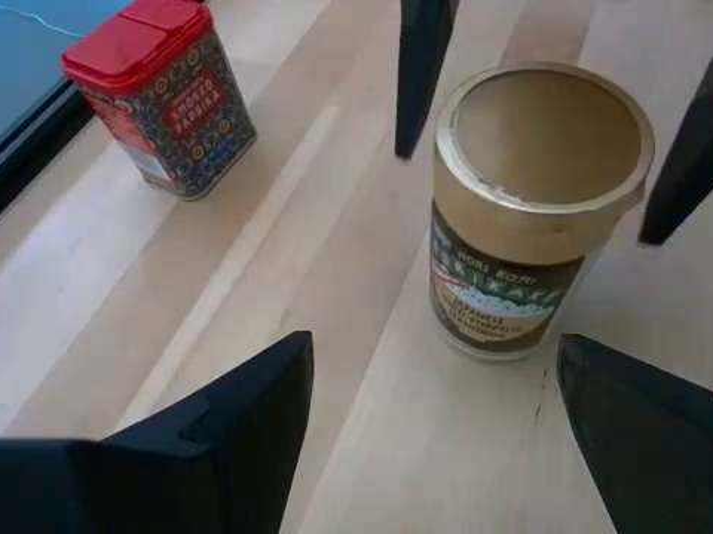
Input: What left-right and up-down translation of the end effector aligns it with the tan-lidded jar at 542,132, leaving depth alone?
A: 1.4 in to the left, then 1.8 in down B: 1.4 in to the right, then 1.8 in up C: 1.4 in to the right, then 1.8 in down D: 1.4 in to the left, then 1.8 in up
Output: B
Input: Can you confirm the jaws are lined up with the red-lidded smoked-paprika tin at 149,67 to within 2 in?
A: Yes B: No
Output: B
Input: what's the forward distance to the tan-lidded jar at 542,132 from the fingertips along the gripper's axis
A: 1.6 in B: 2.8 in C: 5.0 in D: 8.8 in
Output: A
